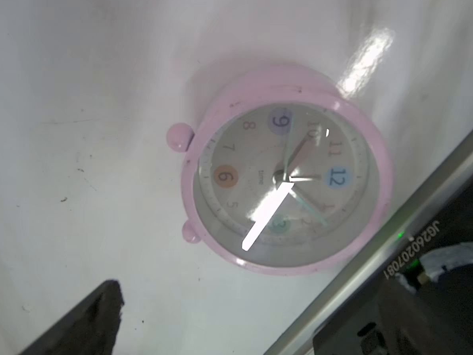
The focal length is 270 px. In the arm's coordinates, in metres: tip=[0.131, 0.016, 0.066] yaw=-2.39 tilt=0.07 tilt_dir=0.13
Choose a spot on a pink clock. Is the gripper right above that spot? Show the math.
Pink clock: pixel (287, 172)
Where the gripper would land: (255, 222)
Gap right in the image ≈ 0.015 m
Gap up in the image ≈ 0.023 m
Image right, in the arm's axes = (cos(yaw), sin(yaw)) = (cos(-2.39), sin(-2.39)) = (-0.731, -0.683)
Image up, in the arm's axes = (-sin(yaw), cos(yaw)) = (0.683, -0.731)
Move = gap right × image right + gap up × image up = 0.015 × (-0.731, -0.683) + 0.023 × (0.683, -0.731) = (0.005, -0.027) m
Target = tip + move = (0.131, 0.016) + (0.005, -0.027) = (0.136, -0.011) m
Distance to move = √(0.005² + (-0.027)²) = 0.027 m
Lined up (within 0.02 m)? 0.027 ≥ 0.02, so no
